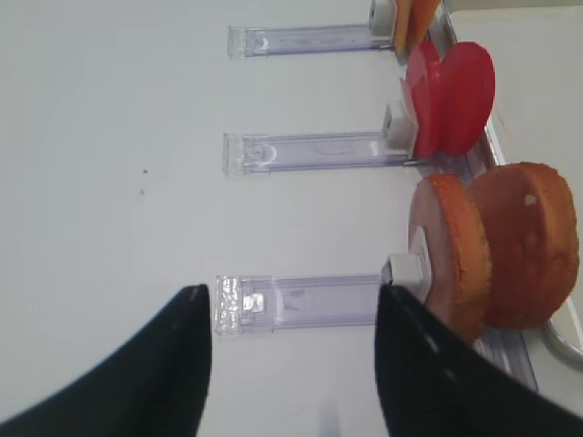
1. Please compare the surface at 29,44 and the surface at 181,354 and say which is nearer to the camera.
the surface at 181,354
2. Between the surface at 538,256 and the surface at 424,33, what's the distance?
Best guess: 246 millimeters.
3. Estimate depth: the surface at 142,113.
432 millimeters from the camera.
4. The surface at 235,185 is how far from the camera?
I'd say 388 millimeters.
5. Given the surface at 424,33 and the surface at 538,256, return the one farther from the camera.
The surface at 424,33 is the more distant one.
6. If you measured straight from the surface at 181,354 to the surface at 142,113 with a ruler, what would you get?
approx 374 millimeters
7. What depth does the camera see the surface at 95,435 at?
Its depth is about 63 millimeters.
